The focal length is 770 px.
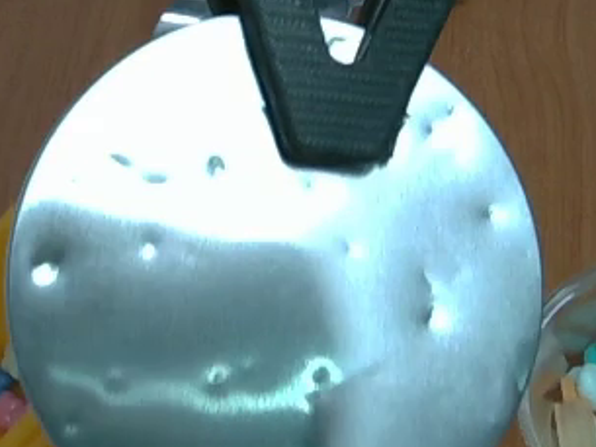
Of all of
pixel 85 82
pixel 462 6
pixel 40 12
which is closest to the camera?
pixel 462 6

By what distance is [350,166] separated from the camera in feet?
0.390

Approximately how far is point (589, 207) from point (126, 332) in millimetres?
294

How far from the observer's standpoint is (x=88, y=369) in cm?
11.0

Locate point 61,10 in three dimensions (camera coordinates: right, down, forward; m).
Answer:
(-0.192, -0.173, 0.597)

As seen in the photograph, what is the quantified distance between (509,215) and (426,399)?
0.102 feet

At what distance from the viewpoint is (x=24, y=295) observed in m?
0.110

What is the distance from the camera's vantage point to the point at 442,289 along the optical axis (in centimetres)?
11.9

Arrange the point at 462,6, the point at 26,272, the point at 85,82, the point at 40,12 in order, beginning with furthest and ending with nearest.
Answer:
the point at 40,12 → the point at 85,82 → the point at 462,6 → the point at 26,272

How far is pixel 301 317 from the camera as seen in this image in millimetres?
114

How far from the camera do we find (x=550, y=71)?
391 mm

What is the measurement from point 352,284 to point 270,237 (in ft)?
0.046

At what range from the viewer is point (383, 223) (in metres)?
0.118

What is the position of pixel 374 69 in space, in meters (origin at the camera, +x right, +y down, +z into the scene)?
(0.012, -0.024, 0.116)

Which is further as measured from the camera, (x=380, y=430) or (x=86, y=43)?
(x=86, y=43)

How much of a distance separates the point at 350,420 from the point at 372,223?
0.029m

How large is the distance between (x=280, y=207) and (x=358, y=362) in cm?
2.5

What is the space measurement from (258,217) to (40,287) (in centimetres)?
3.3

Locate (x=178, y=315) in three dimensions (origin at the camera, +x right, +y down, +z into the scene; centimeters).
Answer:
(-1.7, 1.3, 11.2)

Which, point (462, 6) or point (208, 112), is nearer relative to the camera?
point (208, 112)

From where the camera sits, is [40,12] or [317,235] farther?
[40,12]

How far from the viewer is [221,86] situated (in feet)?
0.385

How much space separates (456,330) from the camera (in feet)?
0.388
